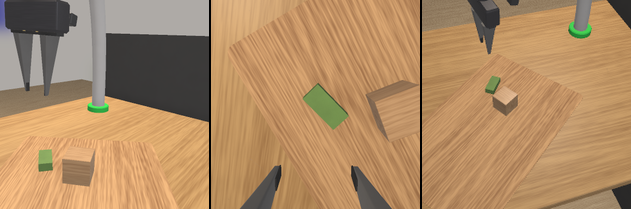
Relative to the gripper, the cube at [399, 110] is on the right.
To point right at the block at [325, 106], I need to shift 0.013 m right and 0.014 m up.
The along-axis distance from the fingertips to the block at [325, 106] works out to 0.150 m.
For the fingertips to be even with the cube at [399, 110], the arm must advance 0.111 m.
